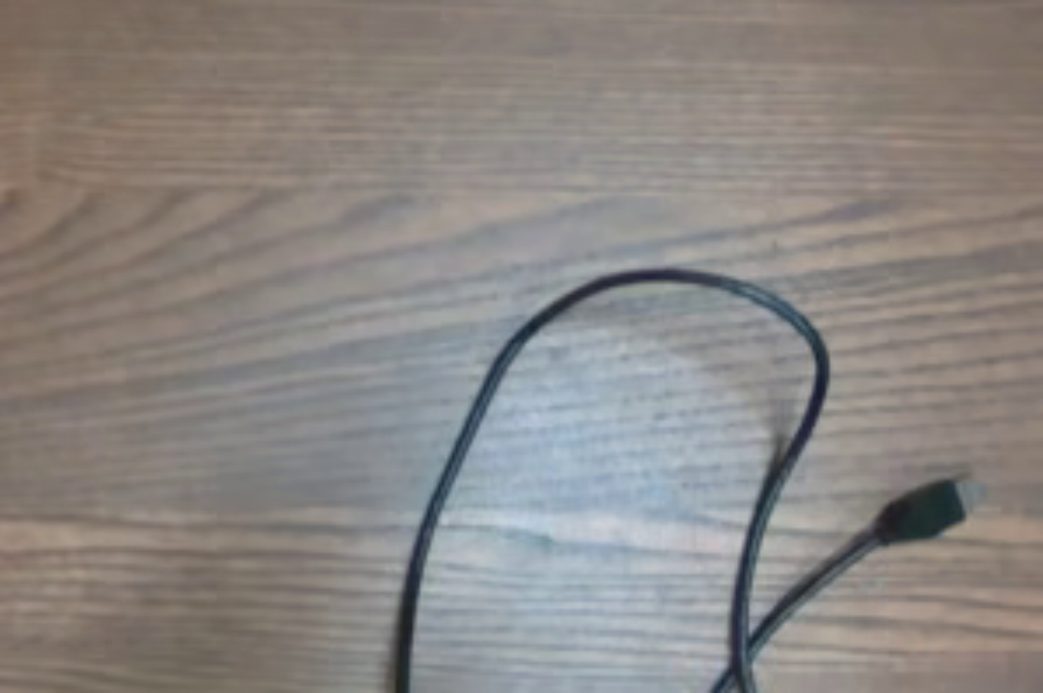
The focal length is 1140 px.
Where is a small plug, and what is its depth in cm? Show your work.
Position in the image: (936, 505)
Endpoints: (877, 537), (977, 487)
Size in pixels = sqrt((977 - 877)^2 + (537 - 487)^2) = 112 px
Real size ≈ 4.3 cm
Distance = focal length * real size / size in pixels = 1140 * 4.3 / 112 = 43.8 cm
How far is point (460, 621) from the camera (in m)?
0.404
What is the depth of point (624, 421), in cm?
42.0
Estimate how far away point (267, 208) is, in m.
0.428
